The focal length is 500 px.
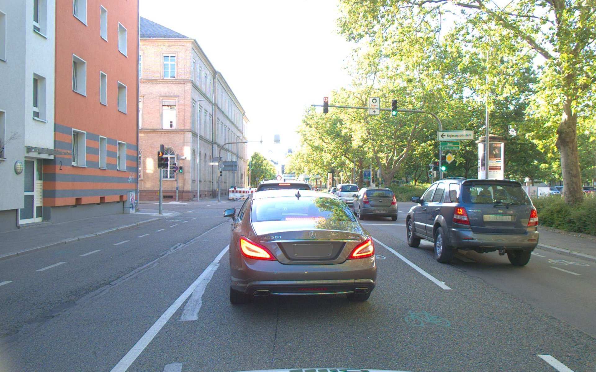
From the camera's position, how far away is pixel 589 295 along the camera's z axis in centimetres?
737

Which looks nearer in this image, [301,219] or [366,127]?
[301,219]

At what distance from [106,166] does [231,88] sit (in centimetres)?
4404

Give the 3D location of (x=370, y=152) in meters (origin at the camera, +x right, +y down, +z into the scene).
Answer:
(7.02, -3.06, 51.88)

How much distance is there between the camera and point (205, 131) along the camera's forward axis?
52592mm

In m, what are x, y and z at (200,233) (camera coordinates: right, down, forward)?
(-3.28, 1.57, 16.15)

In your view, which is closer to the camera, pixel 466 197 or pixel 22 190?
pixel 466 197

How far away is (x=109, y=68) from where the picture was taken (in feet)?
75.2

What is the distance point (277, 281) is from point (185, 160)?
3996 centimetres

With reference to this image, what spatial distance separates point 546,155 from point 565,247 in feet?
28.9

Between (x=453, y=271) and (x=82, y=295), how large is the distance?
20.6 ft

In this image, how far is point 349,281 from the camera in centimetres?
565

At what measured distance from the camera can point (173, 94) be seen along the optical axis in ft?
145

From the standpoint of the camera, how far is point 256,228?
5.78m

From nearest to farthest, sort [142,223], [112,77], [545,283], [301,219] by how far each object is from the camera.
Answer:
[301,219]
[545,283]
[142,223]
[112,77]

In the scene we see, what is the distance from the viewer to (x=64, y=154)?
60.3 ft

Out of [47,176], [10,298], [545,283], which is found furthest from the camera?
[47,176]

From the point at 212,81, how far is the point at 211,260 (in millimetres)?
47737

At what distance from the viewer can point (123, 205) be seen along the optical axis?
25463mm

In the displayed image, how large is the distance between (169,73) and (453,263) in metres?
38.8

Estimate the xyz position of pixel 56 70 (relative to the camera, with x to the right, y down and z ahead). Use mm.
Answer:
(-8798, -3814, 17864)

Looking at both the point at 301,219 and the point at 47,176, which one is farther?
the point at 47,176

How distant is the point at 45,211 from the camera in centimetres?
1783
